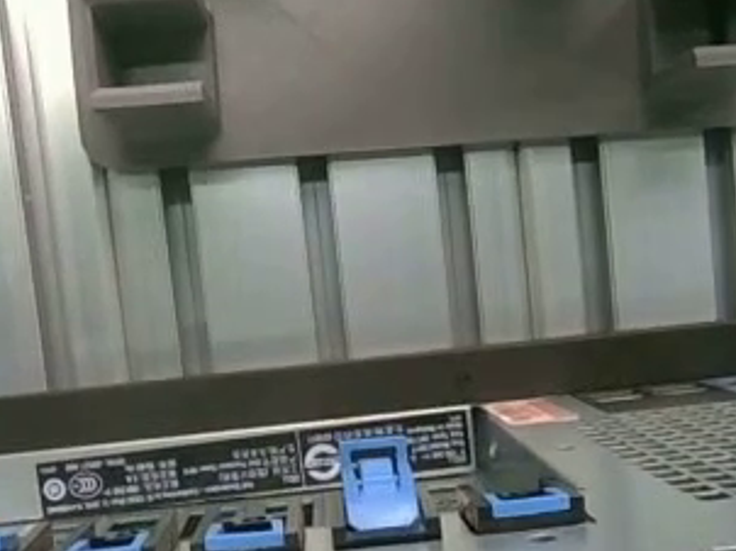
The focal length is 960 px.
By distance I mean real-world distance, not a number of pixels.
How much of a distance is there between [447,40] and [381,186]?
0.045 metres

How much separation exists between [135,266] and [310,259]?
1.98 inches

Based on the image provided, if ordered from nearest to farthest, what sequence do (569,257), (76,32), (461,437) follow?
(76,32) → (461,437) → (569,257)

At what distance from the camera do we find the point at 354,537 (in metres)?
0.135

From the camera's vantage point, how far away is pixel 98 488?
259mm

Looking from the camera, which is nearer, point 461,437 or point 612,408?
point 612,408

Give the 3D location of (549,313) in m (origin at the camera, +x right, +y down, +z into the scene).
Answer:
(0.053, 0.011, 0.283)

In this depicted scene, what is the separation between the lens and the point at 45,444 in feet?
0.854

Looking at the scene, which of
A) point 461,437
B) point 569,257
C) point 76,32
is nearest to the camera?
point 76,32

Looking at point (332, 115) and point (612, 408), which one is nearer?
point (612, 408)

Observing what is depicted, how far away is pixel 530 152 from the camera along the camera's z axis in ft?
0.935

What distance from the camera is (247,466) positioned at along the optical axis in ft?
0.855

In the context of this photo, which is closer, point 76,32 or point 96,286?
point 76,32

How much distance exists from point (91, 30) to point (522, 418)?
14.0 centimetres

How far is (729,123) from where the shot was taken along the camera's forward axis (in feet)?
0.932

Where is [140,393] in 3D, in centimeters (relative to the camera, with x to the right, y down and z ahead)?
(-6.3, 3.3, 26.3)

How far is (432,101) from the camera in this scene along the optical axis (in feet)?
0.915

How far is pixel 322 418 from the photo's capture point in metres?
0.263

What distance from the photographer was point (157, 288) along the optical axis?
0.277 metres

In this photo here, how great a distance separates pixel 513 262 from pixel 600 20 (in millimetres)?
73

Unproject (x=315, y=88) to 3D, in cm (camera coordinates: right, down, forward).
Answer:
(-1.5, -5.2, 27.7)

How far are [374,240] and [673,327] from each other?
0.089 meters

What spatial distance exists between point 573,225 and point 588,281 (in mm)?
17
